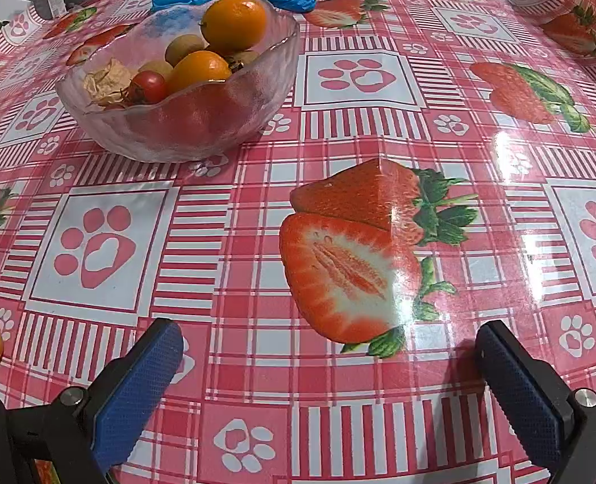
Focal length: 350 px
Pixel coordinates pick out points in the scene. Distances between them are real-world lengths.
| est. distance the spot at pixel [595, 45] to the spot at pixel [528, 98] | 17.1 centimeters |
| est. distance the spot at pixel [508, 449] to the spot at pixel [184, 97] | 16.4 centimeters |
| est. distance the spot at pixel [595, 344] to the spot at pixel [246, 200] | 16.0 centimeters |
| distance camera to the spot at pixel [184, 97] | 11.3 centimeters |
| depth at the spot at pixel [508, 449] | 8.5 centimeters |
| the spot at pixel [523, 42] distance to camera | 23.3 centimeters |
| distance camera to the spot at pixel [595, 344] | 9.8 centimeters |
| the spot at pixel [528, 98] camera range | 18.3 centimeters |
